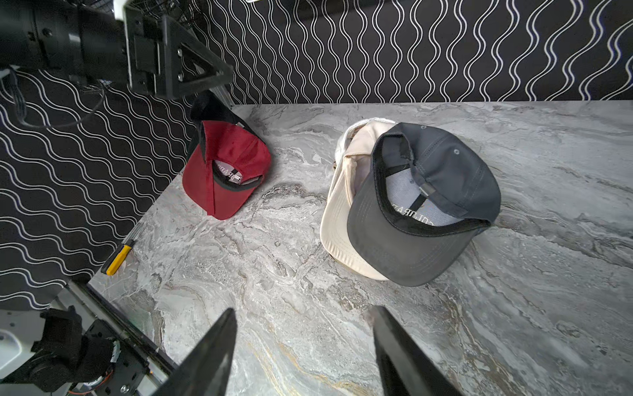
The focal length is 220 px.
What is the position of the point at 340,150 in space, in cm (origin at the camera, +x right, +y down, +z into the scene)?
(6.4, -7.8, 42.5)

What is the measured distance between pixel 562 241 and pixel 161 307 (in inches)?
28.30

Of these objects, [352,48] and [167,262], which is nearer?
[167,262]

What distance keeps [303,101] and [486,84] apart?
0.511m

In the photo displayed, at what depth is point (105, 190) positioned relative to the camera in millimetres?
624

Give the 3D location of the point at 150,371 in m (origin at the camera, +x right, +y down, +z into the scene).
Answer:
(-0.280, 0.297, 0.396)

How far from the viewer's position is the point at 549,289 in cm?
30.5

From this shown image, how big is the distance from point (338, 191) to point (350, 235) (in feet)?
0.242

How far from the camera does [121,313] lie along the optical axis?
48.2 cm

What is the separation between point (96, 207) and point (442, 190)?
2.761ft

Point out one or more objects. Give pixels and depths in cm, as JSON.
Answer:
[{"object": "yellow-handled screwdriver", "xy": [118, 258], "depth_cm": 56.5}, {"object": "dark grey cap", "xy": [438, 191], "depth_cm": 36.7}, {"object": "cream cap", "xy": [342, 206], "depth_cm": 37.2}, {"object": "black cap", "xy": [208, 109], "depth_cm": 63.3}]

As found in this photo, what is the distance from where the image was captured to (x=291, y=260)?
43.9cm

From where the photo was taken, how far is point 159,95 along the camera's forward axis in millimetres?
235

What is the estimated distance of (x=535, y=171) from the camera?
405 mm

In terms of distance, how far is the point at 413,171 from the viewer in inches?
15.68

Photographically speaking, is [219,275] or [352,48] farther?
[352,48]

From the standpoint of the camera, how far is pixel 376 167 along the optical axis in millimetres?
373

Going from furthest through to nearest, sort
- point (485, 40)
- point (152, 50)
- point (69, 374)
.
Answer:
point (485, 40), point (69, 374), point (152, 50)
